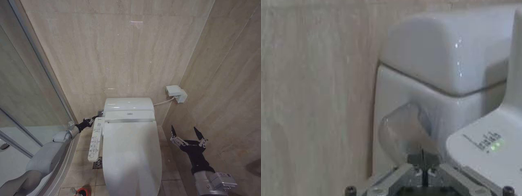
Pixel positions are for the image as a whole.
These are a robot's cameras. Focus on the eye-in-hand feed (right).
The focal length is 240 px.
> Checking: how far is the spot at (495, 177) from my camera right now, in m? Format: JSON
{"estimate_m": 0.169}
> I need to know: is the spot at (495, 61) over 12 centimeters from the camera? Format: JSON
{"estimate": true}
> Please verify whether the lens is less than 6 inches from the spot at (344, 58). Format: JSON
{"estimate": false}
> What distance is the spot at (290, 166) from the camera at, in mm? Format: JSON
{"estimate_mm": 316}
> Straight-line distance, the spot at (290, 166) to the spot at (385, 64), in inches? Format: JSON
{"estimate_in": 6.5}
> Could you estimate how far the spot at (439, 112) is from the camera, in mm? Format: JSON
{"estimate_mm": 271}
